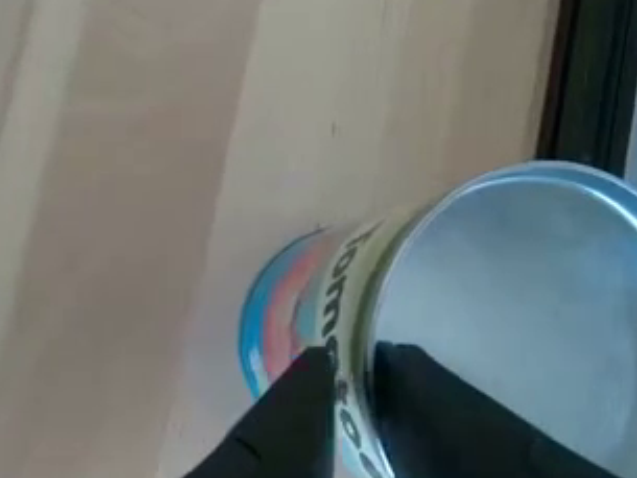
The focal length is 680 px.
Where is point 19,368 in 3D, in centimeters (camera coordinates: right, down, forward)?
(-8.0, 3.4, 17.5)

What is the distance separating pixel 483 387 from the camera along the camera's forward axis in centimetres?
11.4

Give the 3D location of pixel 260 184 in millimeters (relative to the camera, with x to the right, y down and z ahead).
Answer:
(-17, -16, 198)

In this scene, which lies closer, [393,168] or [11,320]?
[11,320]

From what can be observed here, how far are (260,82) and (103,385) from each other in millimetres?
97

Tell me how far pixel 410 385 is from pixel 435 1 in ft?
0.519

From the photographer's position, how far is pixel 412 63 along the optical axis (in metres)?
0.214

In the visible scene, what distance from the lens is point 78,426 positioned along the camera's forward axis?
0.178m

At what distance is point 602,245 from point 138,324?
12.1 centimetres

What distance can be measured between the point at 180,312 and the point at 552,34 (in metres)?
0.150

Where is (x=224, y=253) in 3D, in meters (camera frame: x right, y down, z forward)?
(-0.027, 0.004, 0.193)

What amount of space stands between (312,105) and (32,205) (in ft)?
0.277

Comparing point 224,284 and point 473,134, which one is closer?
point 224,284

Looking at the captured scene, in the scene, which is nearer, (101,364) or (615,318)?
(615,318)

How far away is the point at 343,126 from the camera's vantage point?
0.206m

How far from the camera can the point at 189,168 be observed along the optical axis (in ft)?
0.632

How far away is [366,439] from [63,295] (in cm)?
10.9

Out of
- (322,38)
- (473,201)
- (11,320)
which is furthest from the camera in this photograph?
(322,38)

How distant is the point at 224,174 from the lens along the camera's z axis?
7.69 inches

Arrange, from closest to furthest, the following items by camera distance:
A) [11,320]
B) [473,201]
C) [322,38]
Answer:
1. [473,201]
2. [11,320]
3. [322,38]

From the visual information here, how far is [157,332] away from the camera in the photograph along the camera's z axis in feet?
0.609

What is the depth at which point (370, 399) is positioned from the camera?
104mm

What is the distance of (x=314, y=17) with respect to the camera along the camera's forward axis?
0.207m
